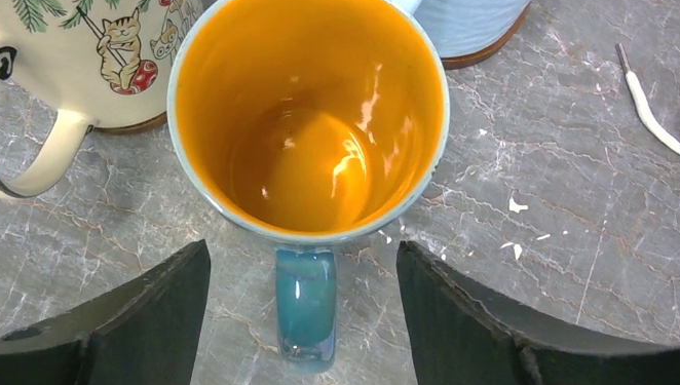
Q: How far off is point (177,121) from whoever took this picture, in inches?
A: 4.9 in.
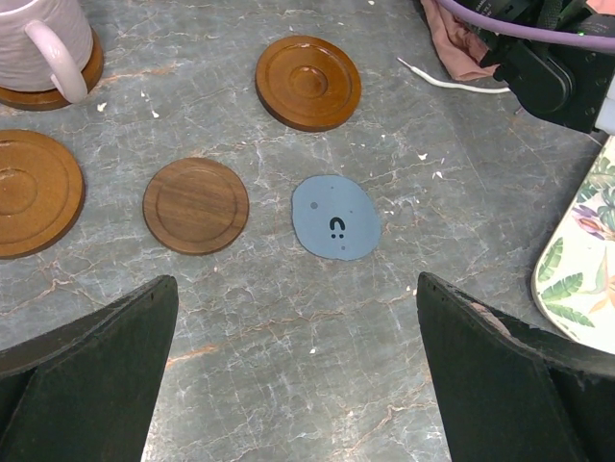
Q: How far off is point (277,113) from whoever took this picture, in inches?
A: 15.7 in.
